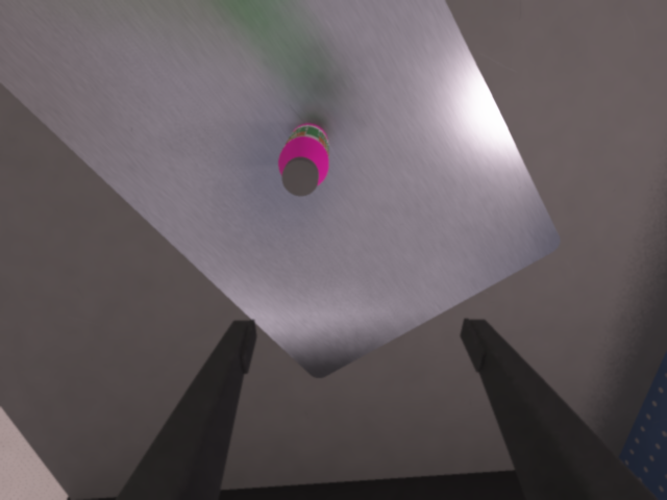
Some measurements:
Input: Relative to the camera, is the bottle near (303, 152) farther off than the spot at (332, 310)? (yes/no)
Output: No.
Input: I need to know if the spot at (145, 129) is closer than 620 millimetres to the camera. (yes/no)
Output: Yes.
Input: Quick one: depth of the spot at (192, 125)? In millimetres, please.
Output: ~410 millimetres.
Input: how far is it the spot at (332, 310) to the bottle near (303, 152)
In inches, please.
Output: ~11.4 inches.
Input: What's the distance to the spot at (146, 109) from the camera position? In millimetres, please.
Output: ~401 millimetres.
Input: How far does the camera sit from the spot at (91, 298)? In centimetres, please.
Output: ~51.9 centimetres.
